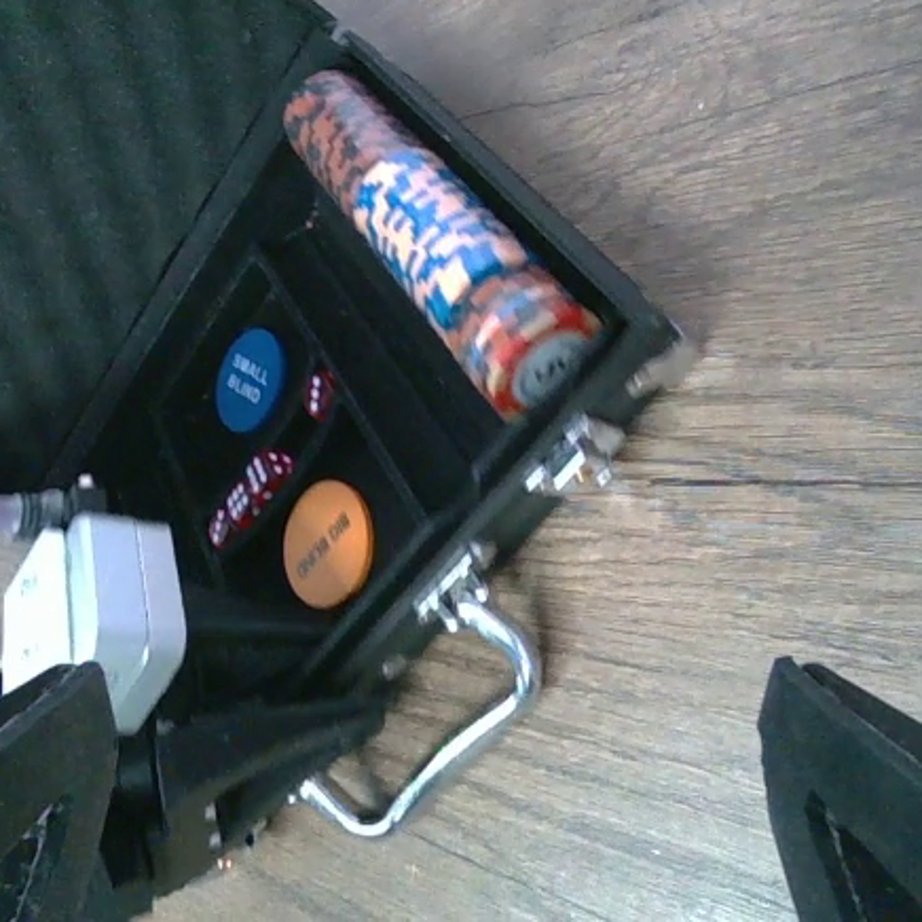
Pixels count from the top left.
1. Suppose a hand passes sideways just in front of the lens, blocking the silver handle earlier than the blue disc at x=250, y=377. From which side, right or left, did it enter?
right
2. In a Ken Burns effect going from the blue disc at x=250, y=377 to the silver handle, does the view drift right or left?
right
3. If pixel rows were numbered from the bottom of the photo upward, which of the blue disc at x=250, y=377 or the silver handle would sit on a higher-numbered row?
the blue disc
